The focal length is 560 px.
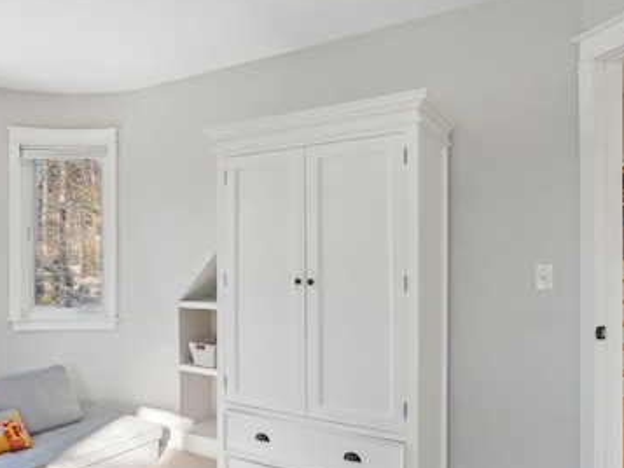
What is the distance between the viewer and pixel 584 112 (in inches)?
93.9

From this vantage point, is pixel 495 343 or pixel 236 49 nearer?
pixel 495 343

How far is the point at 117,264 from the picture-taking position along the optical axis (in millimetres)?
3666

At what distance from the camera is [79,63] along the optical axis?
317 cm

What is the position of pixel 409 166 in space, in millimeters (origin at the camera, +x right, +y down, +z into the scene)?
(374, -261, 2231)

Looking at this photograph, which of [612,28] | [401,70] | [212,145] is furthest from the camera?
[212,145]

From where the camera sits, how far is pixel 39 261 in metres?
3.67

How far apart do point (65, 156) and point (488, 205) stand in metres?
2.72

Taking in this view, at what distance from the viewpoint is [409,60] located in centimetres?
281

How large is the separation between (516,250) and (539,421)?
0.74m

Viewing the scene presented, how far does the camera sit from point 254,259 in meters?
2.56

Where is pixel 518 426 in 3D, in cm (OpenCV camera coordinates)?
(89, 85, 250)

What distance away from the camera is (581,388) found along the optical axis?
2.36 m

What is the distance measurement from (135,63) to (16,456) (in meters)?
2.24

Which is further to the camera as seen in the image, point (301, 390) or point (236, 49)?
point (236, 49)

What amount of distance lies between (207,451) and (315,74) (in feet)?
7.50

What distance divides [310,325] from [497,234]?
933mm

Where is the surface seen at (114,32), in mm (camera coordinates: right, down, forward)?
(-1011, -1027, 2779)

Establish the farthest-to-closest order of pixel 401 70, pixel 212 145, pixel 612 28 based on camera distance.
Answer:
1. pixel 212 145
2. pixel 401 70
3. pixel 612 28

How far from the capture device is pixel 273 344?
2.49 meters

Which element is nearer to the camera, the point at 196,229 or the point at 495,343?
the point at 495,343

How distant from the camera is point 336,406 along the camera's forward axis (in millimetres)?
2337

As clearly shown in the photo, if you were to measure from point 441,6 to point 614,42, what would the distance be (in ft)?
2.47
